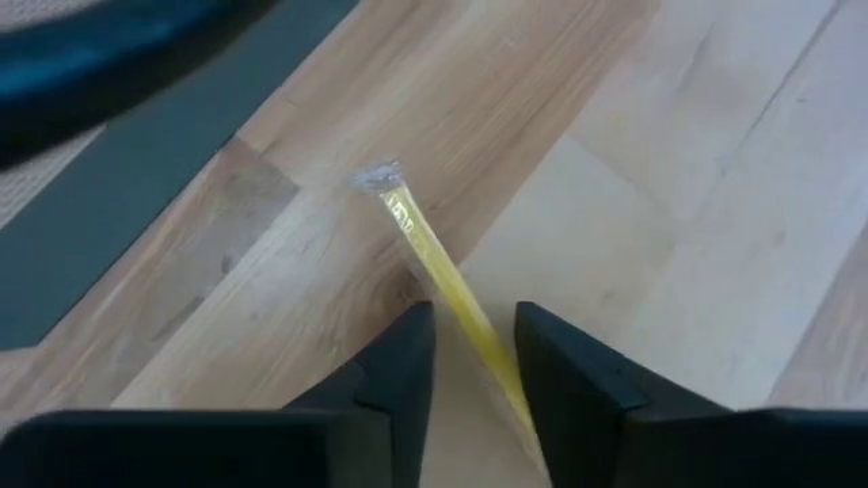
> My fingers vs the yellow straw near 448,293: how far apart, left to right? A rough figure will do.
Left: 8 mm
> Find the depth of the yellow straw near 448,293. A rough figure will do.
Approx. 100 mm
